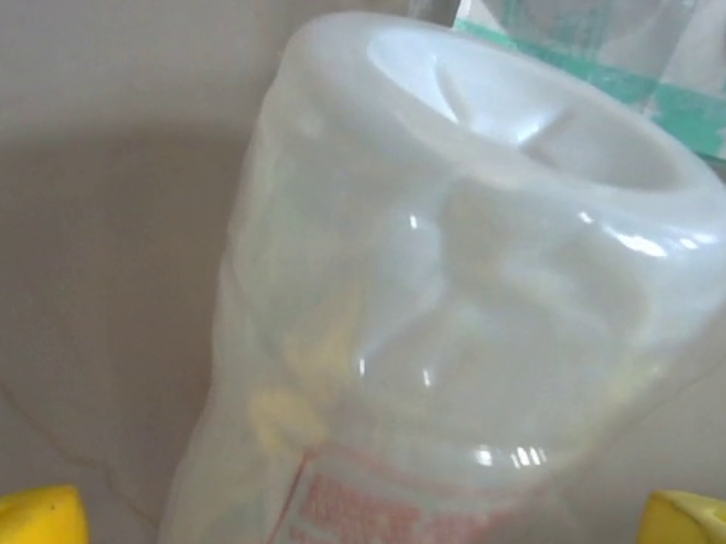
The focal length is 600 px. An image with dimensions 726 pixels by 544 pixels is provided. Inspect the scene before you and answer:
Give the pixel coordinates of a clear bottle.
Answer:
[433, 351]

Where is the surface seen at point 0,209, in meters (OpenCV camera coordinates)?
(-0.083, -0.014, 0.136)

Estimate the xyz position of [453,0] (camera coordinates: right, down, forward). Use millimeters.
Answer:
(14, -43, 97)

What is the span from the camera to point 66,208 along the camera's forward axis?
0.132 m

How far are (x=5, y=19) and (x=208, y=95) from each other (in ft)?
0.145

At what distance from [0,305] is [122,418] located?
0.041m

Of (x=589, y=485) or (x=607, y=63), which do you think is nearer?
(x=607, y=63)

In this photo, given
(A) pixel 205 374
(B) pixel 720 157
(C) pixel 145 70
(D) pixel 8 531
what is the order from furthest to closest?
(A) pixel 205 374 → (C) pixel 145 70 → (B) pixel 720 157 → (D) pixel 8 531

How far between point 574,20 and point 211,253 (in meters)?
0.080

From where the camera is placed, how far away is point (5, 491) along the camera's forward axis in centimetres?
17.8

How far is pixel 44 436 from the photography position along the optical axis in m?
0.164

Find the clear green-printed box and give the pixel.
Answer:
[635, 29]

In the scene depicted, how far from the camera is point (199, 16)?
10.8cm

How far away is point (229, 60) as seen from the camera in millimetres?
110

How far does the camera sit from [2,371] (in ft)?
0.516

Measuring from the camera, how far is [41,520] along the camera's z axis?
8.0 centimetres

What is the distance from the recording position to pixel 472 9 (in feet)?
0.313

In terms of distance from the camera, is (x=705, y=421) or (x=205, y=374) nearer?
(x=705, y=421)

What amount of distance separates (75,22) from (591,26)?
0.092m
